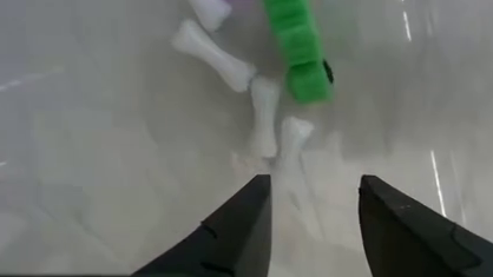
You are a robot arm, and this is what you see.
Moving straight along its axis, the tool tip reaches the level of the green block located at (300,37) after 0.006 metres.
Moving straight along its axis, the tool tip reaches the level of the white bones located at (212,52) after 0.015 metres.
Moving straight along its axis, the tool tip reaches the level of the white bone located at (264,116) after 0.016 metres.
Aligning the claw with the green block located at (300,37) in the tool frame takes 0.007 metres to the left and 0.044 metres up.
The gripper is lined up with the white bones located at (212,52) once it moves 0.032 metres to the left and 0.038 metres up.
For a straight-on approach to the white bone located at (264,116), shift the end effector 0.018 metres to the left and 0.019 metres up.
